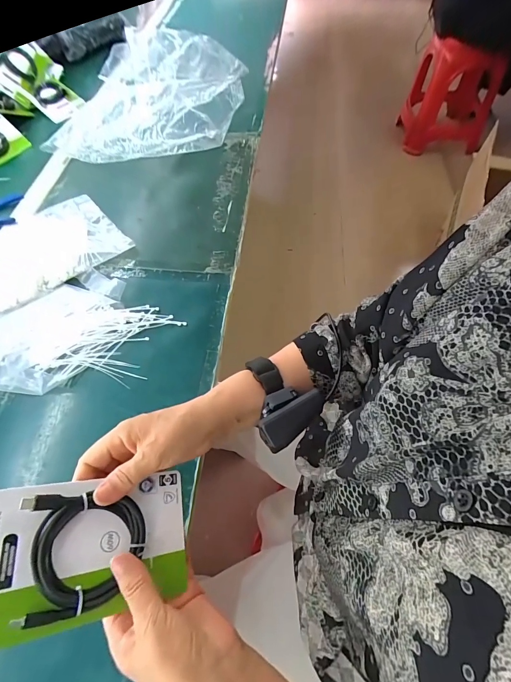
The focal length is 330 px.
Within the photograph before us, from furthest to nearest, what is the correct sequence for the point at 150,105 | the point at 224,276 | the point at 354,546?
1. the point at 150,105
2. the point at 224,276
3. the point at 354,546

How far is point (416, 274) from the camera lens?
0.312m

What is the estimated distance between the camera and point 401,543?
203mm

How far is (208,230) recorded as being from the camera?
0.575 meters

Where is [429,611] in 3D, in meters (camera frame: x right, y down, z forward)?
(0.095, 0.147, 0.179)

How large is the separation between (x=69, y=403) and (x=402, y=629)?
1.371 feet

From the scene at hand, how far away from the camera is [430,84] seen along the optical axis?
6.112ft

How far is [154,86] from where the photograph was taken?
0.794 m

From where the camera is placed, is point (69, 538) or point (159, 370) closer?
point (69, 538)

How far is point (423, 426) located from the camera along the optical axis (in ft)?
0.700

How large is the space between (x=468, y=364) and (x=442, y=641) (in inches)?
5.64

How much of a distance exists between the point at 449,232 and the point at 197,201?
97.8cm

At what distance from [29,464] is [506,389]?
47.7 centimetres

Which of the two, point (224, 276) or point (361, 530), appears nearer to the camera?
point (361, 530)

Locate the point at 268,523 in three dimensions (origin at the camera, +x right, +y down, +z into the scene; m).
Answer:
(0.024, 0.339, 0.613)

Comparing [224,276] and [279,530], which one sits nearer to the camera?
[224,276]

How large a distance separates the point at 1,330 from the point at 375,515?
0.533m

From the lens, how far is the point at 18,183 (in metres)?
0.783

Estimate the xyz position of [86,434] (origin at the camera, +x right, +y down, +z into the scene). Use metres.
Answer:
(-0.213, 0.118, 0.414)

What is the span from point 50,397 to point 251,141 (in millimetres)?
626

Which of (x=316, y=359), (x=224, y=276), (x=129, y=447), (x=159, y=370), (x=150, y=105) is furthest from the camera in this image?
(x=150, y=105)

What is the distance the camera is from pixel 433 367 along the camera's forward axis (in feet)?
0.707

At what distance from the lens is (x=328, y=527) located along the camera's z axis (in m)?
0.313
